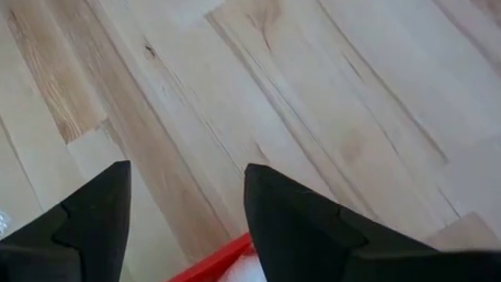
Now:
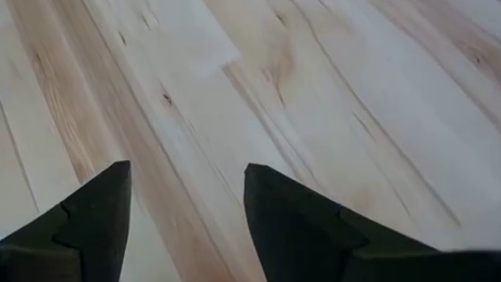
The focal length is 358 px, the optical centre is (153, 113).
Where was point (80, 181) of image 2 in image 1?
[66, 143]
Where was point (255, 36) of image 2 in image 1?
out of view
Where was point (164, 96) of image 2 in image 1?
[147, 47]
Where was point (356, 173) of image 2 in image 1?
[345, 116]
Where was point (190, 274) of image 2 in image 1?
[180, 226]
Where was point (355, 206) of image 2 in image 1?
[344, 149]
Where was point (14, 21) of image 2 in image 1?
out of view
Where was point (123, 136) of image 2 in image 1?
[106, 92]
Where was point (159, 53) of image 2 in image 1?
[140, 3]
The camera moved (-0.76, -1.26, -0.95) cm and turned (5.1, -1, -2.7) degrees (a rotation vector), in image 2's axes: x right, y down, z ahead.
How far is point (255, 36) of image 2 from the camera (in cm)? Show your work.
Match in image 1: out of view, so can't triangulate
Depth ~ 30.7 cm
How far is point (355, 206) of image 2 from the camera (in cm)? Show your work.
Match in image 1: (344, 149)
Lens distortion: small
Corrected for the turn = (344, 149) rotated by (-5.1, 1, 2.7) degrees = (352, 191)
Shift in y = 191 - 206 = -15 px
Pixels from centre = 191 - 113 = 78 px
Depth = (focal length * move down - pixels from centre * move ahead) / shift = (358 * (-1.26) - 78 * (-0.95)) / (-15) = (-451.08 - (-74.1)) / (-15) = -376.98 / (-15) = 25.1 cm
